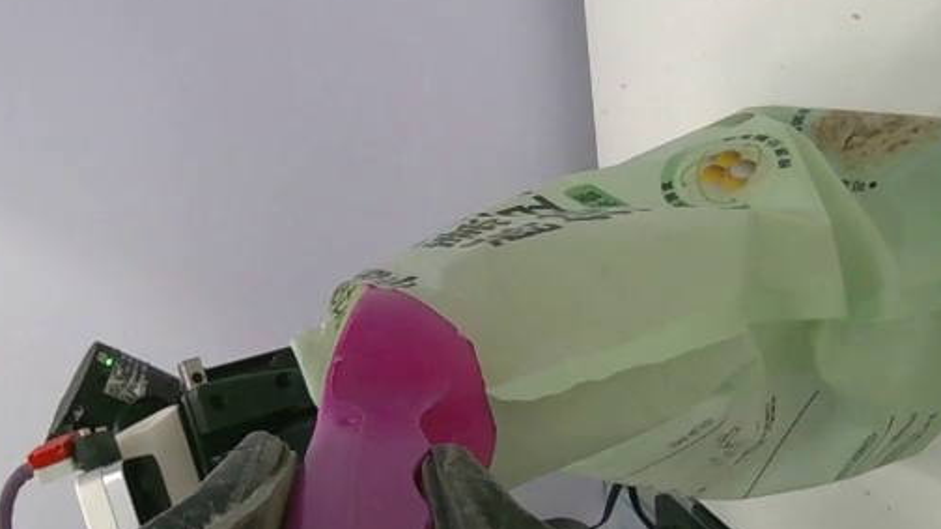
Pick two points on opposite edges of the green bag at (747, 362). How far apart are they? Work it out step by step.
True size ≈ 12.6 cm
Edges: (668, 145), (794, 489)
Size in the image = √((794 − 668)² + (489 − 145)²) = 366 px
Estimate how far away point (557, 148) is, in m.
0.827
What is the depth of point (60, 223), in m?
0.849
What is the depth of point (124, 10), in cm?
81.8
